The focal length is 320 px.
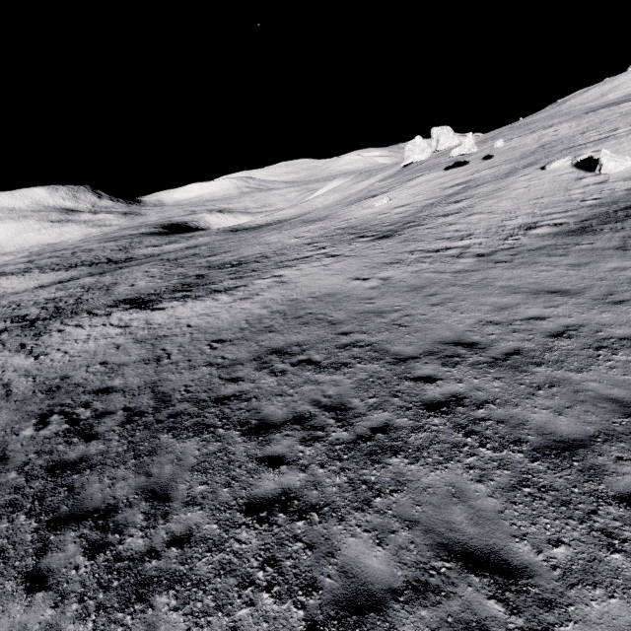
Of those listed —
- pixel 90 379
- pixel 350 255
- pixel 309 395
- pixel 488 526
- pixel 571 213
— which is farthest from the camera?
pixel 350 255

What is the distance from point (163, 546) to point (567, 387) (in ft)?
26.6

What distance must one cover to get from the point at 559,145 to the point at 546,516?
3847 cm

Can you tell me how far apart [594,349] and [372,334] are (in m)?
5.72

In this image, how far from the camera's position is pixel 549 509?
4.43 meters

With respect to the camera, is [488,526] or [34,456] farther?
[34,456]

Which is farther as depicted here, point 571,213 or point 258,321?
point 571,213

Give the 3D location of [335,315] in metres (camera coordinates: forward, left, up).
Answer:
(13.34, -0.85, 0.02)

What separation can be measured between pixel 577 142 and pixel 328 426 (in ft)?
122

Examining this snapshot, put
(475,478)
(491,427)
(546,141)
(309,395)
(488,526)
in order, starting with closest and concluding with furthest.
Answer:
(488,526)
(475,478)
(491,427)
(309,395)
(546,141)

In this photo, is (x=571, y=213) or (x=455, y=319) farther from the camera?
(x=571, y=213)

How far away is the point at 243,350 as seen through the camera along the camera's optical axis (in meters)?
12.2

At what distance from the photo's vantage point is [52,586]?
5.00 metres

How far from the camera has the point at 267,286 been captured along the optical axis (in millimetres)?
20609

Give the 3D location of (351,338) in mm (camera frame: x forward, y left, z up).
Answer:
(10938, -1248, -803)

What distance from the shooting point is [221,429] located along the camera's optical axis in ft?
25.8

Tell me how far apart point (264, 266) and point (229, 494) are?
22271mm

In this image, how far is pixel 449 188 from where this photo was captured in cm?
3266

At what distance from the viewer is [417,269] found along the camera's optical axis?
1623 cm

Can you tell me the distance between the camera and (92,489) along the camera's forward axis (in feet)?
22.5

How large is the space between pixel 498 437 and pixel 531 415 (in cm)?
90

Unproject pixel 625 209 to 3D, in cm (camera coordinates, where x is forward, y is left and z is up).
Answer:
(1493, -1467, 502)

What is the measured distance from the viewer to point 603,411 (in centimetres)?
570
